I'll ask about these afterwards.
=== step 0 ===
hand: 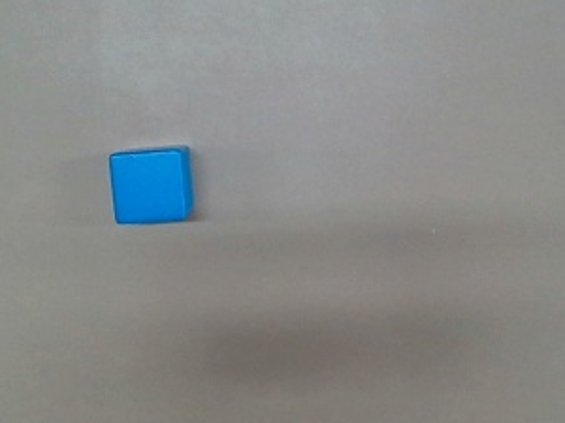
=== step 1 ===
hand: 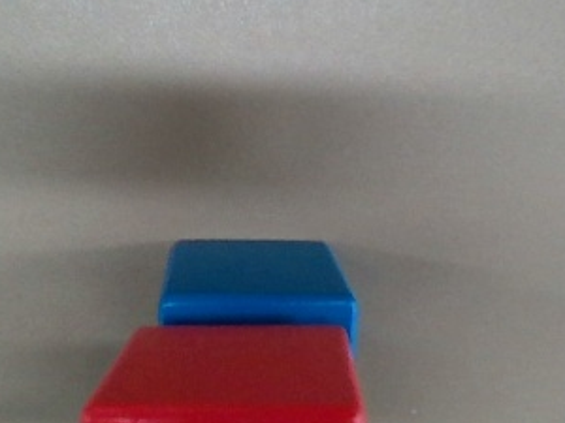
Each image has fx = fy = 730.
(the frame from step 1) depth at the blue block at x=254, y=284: 189 millimetres.
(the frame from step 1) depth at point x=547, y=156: 225 millimetres.
